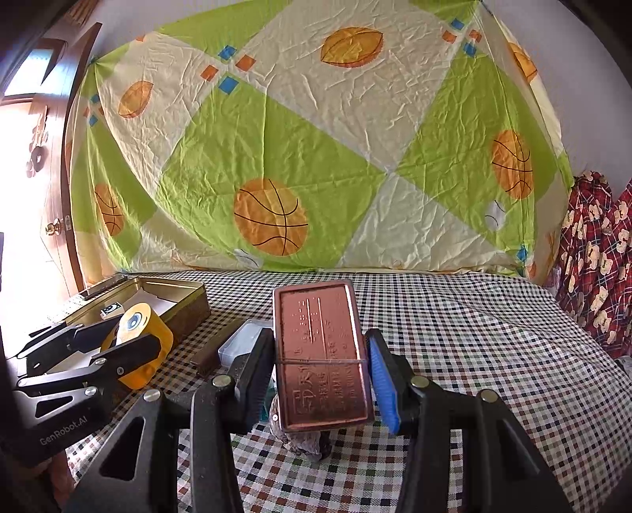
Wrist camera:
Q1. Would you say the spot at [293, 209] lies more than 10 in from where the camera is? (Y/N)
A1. Y.

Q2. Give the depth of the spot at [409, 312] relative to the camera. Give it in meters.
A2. 0.346

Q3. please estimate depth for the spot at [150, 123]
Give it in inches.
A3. 15.8

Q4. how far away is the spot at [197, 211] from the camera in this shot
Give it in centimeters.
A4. 47.5

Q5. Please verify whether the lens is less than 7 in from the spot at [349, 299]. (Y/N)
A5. Y.

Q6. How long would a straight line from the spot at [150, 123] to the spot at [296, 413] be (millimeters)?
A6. 660

